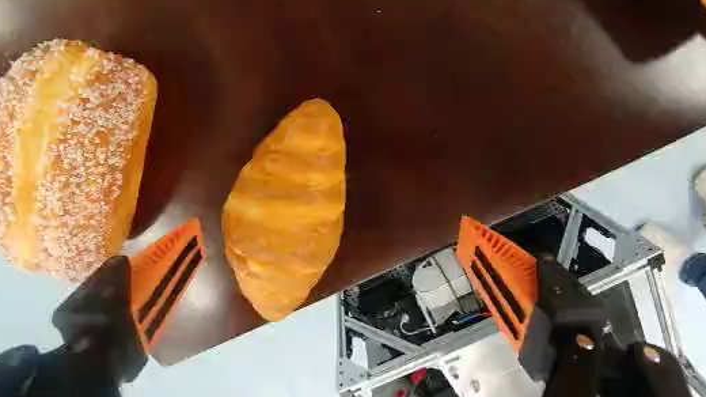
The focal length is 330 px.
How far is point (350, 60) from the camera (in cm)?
17.7
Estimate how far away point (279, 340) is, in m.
1.225
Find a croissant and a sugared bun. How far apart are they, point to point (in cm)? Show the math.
Croissant: at (285, 201), depth ≈ 16.1 cm
Sugared bun: at (68, 114), depth ≈ 13.7 cm
Gap across the image ≈ 9.8 cm
Depth gap = 16.1 - 13.7 = 2.4 cm
Straight-line distance = √(gap across the image² + depth gap²) = √(9.8² + 2.4²) = 10.1 cm
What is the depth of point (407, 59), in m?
0.176
